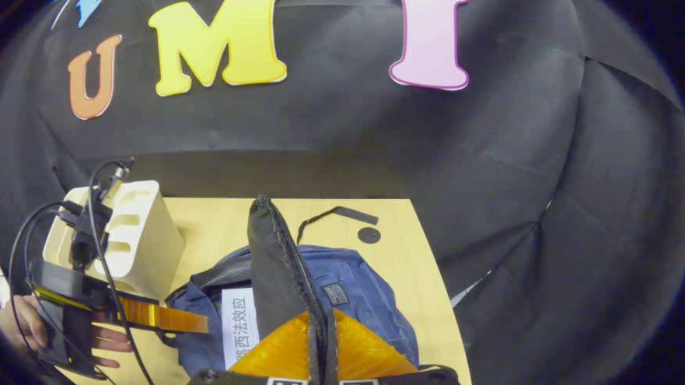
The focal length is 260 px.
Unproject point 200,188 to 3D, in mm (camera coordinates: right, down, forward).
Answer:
(-436, -26, 708)

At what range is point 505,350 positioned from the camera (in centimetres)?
61.9

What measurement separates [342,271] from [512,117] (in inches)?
23.44

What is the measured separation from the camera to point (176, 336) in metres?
0.334

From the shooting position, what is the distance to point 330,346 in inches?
3.62

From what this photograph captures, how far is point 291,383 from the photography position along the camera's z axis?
59 mm

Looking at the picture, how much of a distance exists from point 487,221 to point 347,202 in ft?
1.504

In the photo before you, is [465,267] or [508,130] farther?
[465,267]

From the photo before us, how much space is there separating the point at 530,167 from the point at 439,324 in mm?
551

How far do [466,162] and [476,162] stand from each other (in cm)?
2.8

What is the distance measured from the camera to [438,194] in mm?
701

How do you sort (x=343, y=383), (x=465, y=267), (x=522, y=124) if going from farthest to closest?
(x=465, y=267) > (x=522, y=124) > (x=343, y=383)

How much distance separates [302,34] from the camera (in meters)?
0.456

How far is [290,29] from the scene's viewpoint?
0.448 m

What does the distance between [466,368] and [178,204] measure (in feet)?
3.023

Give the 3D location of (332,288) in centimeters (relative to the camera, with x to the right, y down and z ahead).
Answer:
(-1.6, 19.5, 43.6)

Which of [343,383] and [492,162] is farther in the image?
[492,162]

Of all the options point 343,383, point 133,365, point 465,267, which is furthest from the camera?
point 465,267

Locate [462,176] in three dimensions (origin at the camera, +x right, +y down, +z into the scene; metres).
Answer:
(0.329, -0.057, 0.654)

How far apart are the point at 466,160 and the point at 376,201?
29.0 cm

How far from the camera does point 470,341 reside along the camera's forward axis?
801 millimetres

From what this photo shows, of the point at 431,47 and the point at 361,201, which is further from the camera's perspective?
the point at 361,201

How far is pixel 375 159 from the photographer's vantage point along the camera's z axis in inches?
25.63
